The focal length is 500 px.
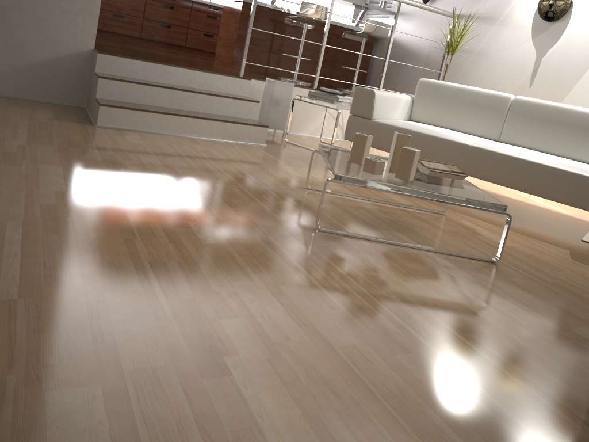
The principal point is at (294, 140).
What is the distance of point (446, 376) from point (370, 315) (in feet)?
0.91

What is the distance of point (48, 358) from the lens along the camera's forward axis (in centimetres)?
97

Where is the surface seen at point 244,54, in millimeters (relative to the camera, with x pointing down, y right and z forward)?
(-747, -433, 4381)

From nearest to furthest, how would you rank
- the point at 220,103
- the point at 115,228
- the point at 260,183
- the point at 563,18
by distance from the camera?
the point at 115,228 → the point at 260,183 → the point at 220,103 → the point at 563,18

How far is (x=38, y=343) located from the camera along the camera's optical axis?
100 cm

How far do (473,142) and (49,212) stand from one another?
7.98 feet

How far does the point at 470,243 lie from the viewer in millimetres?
2317

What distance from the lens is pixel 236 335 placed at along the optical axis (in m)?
1.17

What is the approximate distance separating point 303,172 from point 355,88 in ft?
2.60

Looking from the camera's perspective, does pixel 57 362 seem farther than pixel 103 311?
No

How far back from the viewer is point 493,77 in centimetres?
485

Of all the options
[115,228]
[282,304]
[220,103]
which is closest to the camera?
[282,304]

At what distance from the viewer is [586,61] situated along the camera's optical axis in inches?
160

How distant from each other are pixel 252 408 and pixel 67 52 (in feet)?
11.2

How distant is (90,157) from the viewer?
2452 mm

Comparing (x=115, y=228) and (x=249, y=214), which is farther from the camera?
(x=249, y=214)

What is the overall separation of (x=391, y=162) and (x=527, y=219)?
1.35 metres

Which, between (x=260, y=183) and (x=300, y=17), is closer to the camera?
(x=260, y=183)

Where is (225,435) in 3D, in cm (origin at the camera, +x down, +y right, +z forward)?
(51, -12, 86)

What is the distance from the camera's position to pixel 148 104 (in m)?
3.60

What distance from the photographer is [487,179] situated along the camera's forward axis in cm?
300

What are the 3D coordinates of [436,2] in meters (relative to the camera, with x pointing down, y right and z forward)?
(-1.55, 1.60, 5.65)

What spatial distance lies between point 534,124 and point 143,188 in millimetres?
2626
